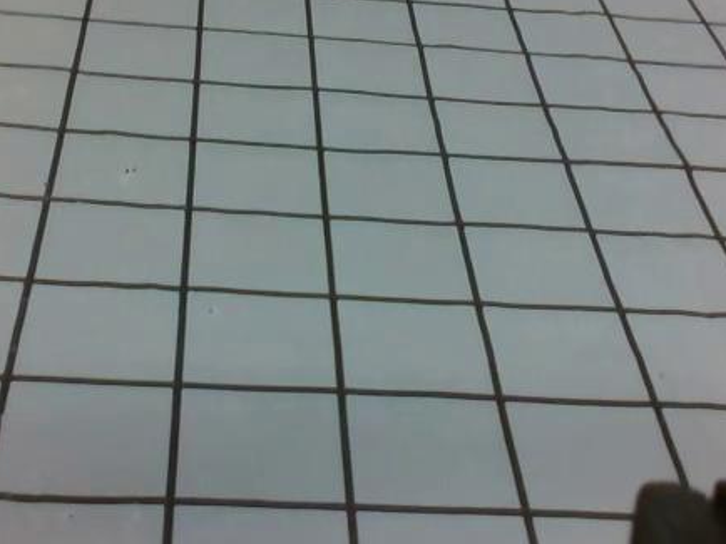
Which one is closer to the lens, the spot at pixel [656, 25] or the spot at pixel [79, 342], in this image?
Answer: The spot at pixel [79, 342] is closer to the camera.
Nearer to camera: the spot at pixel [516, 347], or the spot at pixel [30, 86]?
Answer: The spot at pixel [516, 347] is in front.
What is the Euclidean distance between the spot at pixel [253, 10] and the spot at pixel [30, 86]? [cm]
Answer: Around 11.3 cm, point to point.
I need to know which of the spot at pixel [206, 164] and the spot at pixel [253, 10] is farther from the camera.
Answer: Probably the spot at pixel [253, 10].
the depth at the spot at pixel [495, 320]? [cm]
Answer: The camera is 34.4 cm from the spot at pixel [495, 320].
